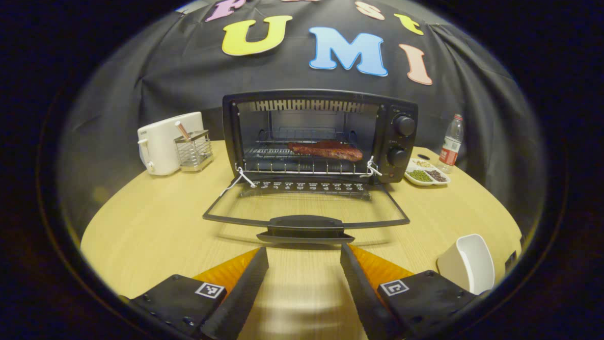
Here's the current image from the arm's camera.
Nearer to camera: the spot at pixel column 423, row 116, or the white toaster?
The white toaster.
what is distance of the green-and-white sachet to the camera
Not found.
Depth to the spot at pixel column 424, row 146, please.
About 67.2 cm.
